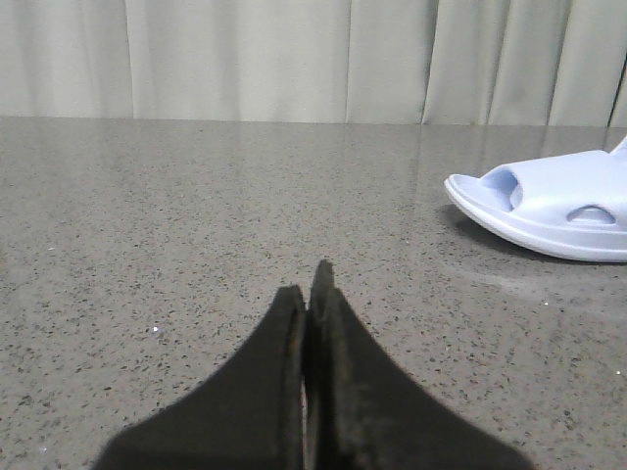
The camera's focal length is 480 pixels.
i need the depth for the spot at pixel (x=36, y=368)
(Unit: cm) 22.9
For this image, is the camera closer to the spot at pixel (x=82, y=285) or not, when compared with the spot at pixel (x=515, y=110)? yes
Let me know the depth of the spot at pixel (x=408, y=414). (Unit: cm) 6.8
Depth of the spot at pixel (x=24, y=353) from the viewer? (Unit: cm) 23.9
